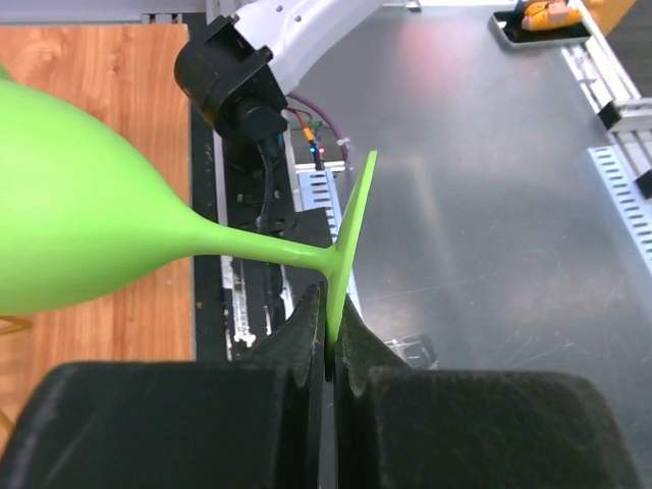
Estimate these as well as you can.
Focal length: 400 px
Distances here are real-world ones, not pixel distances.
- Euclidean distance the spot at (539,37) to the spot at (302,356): 667mm
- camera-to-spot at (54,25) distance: 523mm
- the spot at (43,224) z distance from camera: 105mm
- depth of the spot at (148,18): 555mm
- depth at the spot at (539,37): 574mm
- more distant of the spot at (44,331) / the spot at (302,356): the spot at (44,331)
